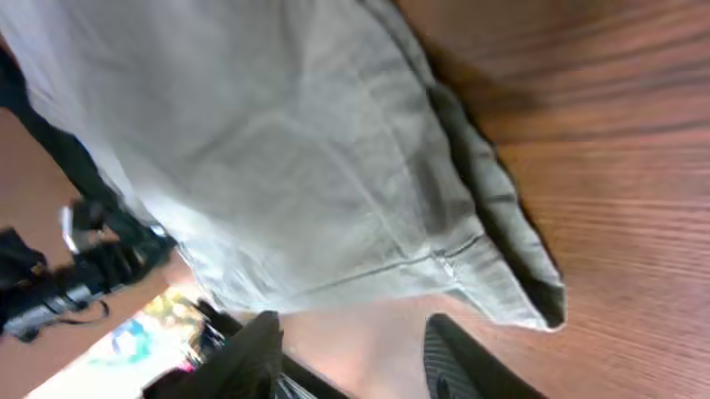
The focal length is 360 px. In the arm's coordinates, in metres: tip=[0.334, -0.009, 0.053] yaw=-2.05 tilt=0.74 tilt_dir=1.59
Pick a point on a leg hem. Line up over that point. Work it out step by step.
Leg hem: at (500, 222)
Going straight down, the gripper lands at: (459, 202)
Gap right in the image: about 0.015 m
Gap up in the image: about -0.003 m
Image right, in the arm's axes = (cos(yaw), sin(yaw)) = (cos(-2.05), sin(-2.05)) = (-0.461, -0.887)
Image up, in the arm's axes = (-sin(yaw), cos(yaw)) = (0.887, -0.461)
Move = gap right * image right + gap up * image up = 0.015 * (-0.461, -0.887) + (-0.003) * (0.887, -0.461) = (-0.010, -0.012) m
New position = tip + move = (0.334, -0.009) + (-0.010, -0.012) = (0.324, -0.021) m
Length of the move = sqrt((-0.010)^2 + (-0.012)^2) = 0.016 m
Lined up already (within 0.02 m)? 0.016 < 0.02, so yes
